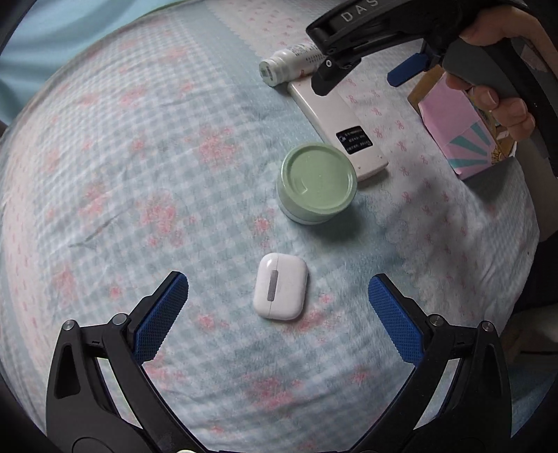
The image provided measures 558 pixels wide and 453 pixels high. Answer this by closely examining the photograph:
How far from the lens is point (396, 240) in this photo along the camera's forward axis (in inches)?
8.28

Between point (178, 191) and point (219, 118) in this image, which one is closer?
point (178, 191)

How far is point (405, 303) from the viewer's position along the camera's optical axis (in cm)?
7.6

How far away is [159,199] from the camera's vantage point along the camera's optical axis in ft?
0.626

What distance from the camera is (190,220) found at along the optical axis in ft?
0.624

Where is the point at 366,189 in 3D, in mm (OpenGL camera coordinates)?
(97, 27, -223)

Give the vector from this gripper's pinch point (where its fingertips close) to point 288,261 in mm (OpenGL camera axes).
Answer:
(8, -6, -50)

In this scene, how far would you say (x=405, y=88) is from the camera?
282 mm

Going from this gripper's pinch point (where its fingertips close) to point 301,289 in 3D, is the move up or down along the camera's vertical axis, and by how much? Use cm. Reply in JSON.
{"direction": "down", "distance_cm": 2.9}

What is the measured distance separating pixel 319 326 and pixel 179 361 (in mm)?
139

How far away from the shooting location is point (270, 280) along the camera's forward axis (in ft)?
0.565

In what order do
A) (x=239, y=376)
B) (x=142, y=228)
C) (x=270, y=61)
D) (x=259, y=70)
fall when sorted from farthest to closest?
(x=259, y=70)
(x=270, y=61)
(x=142, y=228)
(x=239, y=376)

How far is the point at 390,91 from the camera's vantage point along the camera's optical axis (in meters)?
0.270

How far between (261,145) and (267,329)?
18.2 centimetres

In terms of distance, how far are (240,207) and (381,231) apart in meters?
0.148

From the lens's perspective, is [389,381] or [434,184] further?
[434,184]

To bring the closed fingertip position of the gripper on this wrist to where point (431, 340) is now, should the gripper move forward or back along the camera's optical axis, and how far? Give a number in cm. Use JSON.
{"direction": "back", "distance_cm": 7.8}

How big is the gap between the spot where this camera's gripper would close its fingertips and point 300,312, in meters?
0.066

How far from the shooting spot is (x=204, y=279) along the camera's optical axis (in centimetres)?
17.8

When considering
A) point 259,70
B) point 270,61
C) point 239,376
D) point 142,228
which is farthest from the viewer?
point 259,70

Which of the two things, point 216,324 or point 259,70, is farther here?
point 259,70

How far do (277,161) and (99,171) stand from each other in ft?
0.707

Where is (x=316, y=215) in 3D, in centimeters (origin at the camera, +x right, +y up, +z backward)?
(3.1, -0.2, -17.3)

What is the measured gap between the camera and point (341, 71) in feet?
0.377

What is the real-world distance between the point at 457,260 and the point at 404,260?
0.102 m

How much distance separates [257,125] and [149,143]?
127 mm

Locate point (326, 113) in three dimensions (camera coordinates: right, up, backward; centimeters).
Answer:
(5.5, 11.6, -22.6)
